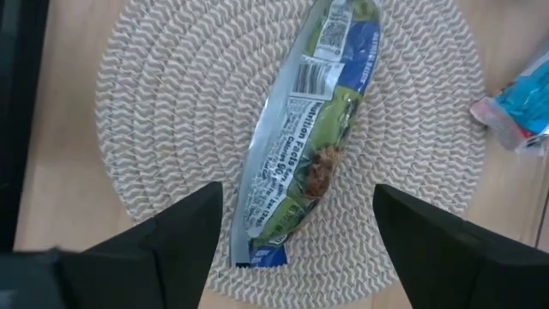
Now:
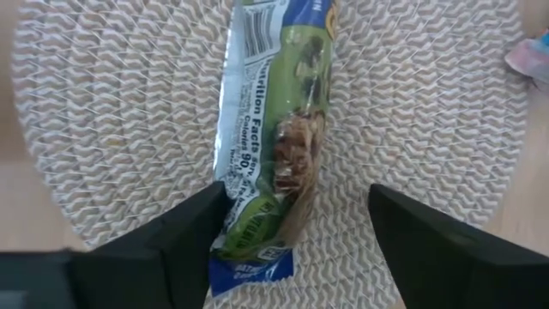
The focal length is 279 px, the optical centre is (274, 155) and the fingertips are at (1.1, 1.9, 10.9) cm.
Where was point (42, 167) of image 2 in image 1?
[109, 162]
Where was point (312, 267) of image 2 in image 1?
[311, 259]
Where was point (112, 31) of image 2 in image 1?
[175, 62]
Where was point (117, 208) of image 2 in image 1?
[163, 199]
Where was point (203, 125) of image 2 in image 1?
[237, 141]
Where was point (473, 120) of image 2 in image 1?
[444, 157]
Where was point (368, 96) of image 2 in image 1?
[365, 131]
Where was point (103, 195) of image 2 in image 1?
[153, 188]
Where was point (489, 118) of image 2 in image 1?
[455, 157]
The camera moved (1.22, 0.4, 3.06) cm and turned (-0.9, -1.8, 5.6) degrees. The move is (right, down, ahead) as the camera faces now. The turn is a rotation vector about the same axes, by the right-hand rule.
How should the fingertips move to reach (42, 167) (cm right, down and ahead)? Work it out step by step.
Same point in image 1: (109, 162)
Lens distortion: small
With the camera's turn undone = (109, 162) rotated by (0.9, 1.8, -5.6) degrees = (122, 173)
Shift in x = 122 - 42 = 80 px
Pixels from centre = 122 - 274 = -152 px
Depth = (focal length * move right - pixels from centre * move ahead) / shift = (279 * 1.22 - (-152) * 3.06) / 80 = (340.38 - (-465.12)) / 80 = 805.5 / 80 = 10.1 cm
Right of the camera = (x - centre x) * depth / focal length = (42 - 274) * 10.1 / 279 = -8.4 cm
Down from the camera = (y - centre y) * depth / focal length = (167 - 155) * 10.1 / 279 = 0.4 cm
From the fingertips = (right, down, depth) - fingertips = (-8.4, 0.4, 10.1) - (1.1, 1.9, 10.9) = (-9.5, -1.5, -0.8) cm
Between the fingers? no
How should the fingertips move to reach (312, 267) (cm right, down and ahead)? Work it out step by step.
Same point in image 1: (311, 259)
Lens distortion: small
With the camera's turn undone = (311, 259) rotated by (0.9, 1.8, -5.6) degrees = (329, 250)
Shift in x = 329 - 312 = 17 px
Pixels from centre = 329 - 274 = 55 px
Depth = (focal length * move right - pixels from centre * move ahead) / shift = (279 * 1.22 - 55 * 3.06) / 17 = (340.38 - 168.3) / 17 = 172.08 / 17 = 10.1 cm
Right of the camera = (x - centre x) * depth / focal length = (312 - 274) * 10.1 / 279 = 1.4 cm
Down from the camera = (y - centre y) * depth / focal length = (267 - 155) * 10.1 / 279 = 4.1 cm
From the fingertips = (right, down, depth) - fingertips = (1.4, 4.1, 10.1) - (1.1, 1.9, 10.9) = (0.3, 2.2, -0.8) cm
Between the fingers? maybe
